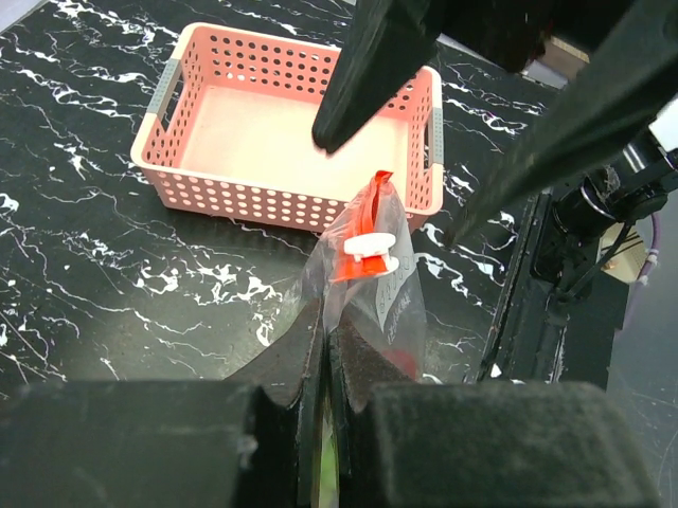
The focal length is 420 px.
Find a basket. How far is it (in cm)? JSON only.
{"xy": [234, 153], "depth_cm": 48.8}
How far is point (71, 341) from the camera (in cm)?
37.5
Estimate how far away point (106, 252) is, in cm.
41.8
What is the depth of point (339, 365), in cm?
8.8
